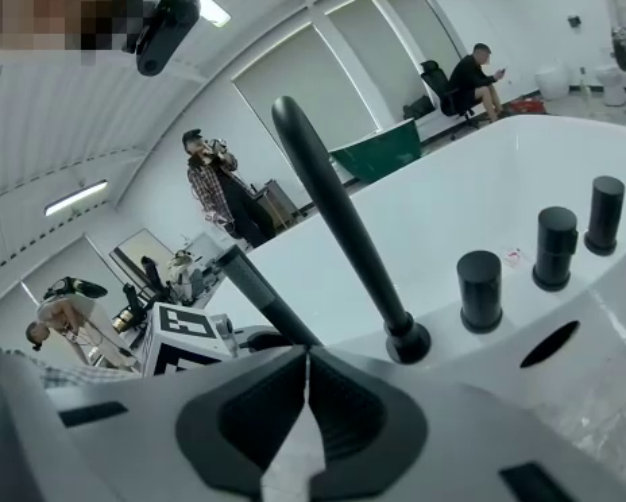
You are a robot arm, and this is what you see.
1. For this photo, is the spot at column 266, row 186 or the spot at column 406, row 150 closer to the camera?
spot at column 406, row 150
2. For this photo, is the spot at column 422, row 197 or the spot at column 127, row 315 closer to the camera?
spot at column 422, row 197
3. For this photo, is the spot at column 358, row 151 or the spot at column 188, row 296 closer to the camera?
spot at column 358, row 151
